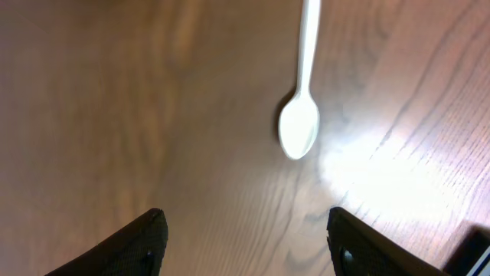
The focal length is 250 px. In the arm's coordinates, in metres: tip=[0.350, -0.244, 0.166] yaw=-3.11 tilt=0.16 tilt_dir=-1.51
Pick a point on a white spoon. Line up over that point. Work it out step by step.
White spoon: at (300, 114)
Spot straight below the gripper: (244, 126)
Offset right in the picture ≈ 0.057 m
Offset up in the picture ≈ 0.013 m
Picture right, in the arm's axes = (cos(yaw), sin(yaw)) = (cos(-3.11), sin(-3.11)) = (-1.000, -0.032)
Picture up, in the arm's axes = (-sin(yaw), cos(yaw)) = (0.032, -1.000)
Move = offset right × picture right + offset up × picture up = 0.057 × (-1.000, -0.032) + 0.013 × (0.032, -1.000) = (-0.057, -0.015) m
New position = tip + move = (0.350, -0.244) + (-0.057, -0.015) = (0.293, -0.259) m
Length of the move = √((-0.057)² + (-0.015)²) = 0.059 m
Lined up before moving (within 0.02 m)? 0.059 ≥ 0.02, so no
